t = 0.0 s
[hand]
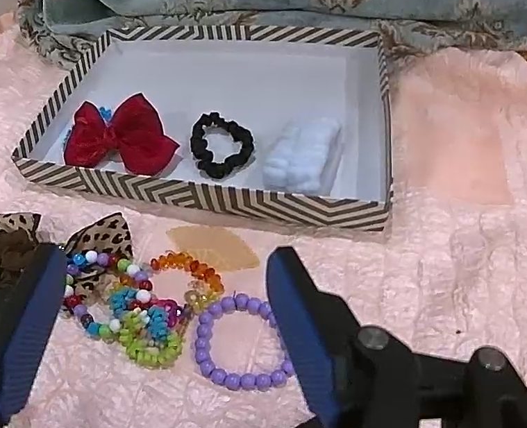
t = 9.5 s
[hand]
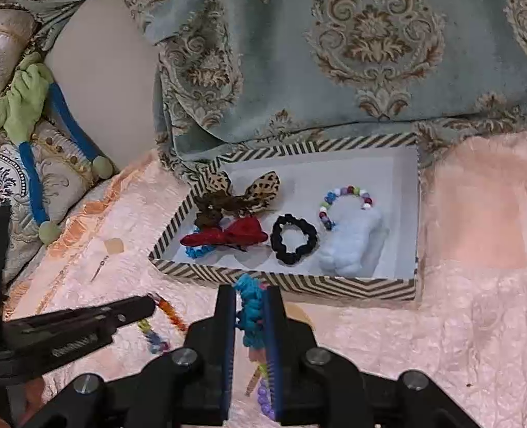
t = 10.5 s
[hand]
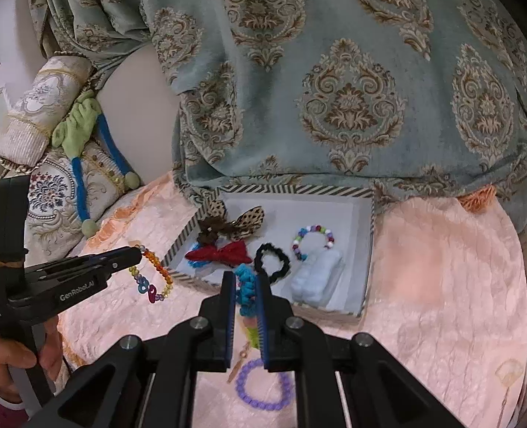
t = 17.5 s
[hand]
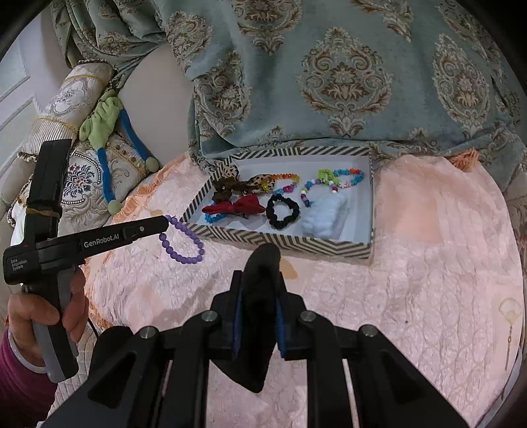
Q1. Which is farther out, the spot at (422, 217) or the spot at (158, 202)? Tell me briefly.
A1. The spot at (158, 202) is further.

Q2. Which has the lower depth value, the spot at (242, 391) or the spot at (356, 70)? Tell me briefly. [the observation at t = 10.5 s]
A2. Should be the spot at (242, 391).

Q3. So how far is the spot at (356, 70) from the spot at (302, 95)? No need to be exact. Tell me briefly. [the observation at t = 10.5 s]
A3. I'd say 0.12 metres.

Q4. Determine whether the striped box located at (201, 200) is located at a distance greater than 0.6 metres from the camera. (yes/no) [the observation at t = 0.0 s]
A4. no

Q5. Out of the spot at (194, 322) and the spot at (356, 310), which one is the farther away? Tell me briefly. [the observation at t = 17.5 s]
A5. The more distant is the spot at (356, 310).

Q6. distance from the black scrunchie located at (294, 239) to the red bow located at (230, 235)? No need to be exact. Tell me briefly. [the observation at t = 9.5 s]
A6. The distance is about 0.08 metres.

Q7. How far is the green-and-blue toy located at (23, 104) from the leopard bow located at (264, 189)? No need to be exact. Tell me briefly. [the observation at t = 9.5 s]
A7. Around 0.86 metres, point to point.

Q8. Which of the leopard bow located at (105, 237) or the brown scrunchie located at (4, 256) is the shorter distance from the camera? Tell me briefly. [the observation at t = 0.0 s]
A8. It looks like the brown scrunchie is nearer.

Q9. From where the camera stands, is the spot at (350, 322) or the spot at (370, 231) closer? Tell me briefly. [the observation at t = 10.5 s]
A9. The spot at (350, 322) is closer to the camera.

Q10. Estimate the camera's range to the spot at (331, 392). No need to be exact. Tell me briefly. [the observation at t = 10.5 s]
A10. The spot at (331, 392) sits about 0.05 metres away.

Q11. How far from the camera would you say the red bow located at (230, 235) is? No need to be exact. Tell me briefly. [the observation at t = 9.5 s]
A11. It's 0.39 metres away.

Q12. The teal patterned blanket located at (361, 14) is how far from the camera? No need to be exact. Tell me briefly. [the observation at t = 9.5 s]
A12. 0.38 metres, roughly.

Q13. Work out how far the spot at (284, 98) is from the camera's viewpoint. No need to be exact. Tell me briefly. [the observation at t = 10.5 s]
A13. I'd say 0.42 metres.

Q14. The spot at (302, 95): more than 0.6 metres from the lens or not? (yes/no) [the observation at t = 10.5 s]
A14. no

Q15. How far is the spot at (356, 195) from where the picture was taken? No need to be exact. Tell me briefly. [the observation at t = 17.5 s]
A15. Somewhere near 0.30 metres.

